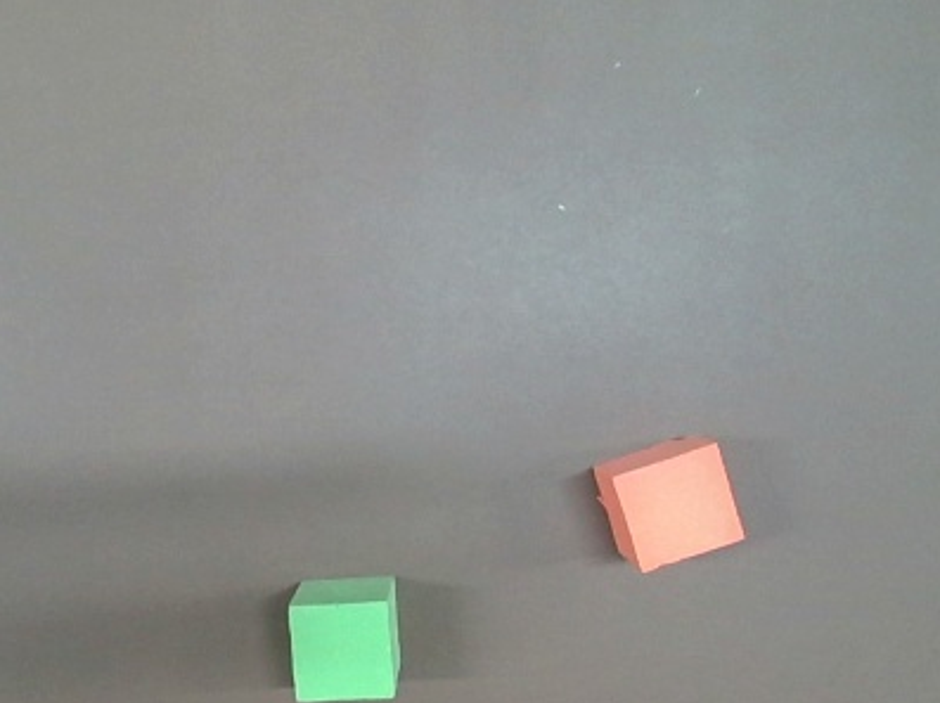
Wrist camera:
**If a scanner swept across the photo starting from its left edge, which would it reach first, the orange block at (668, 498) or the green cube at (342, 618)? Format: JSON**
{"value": "the green cube"}

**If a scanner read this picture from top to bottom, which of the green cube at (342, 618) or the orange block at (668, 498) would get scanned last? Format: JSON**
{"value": "the green cube"}

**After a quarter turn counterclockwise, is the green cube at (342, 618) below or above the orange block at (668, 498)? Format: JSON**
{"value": "below"}

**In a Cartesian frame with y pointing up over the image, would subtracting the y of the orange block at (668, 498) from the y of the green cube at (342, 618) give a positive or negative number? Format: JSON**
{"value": "negative"}

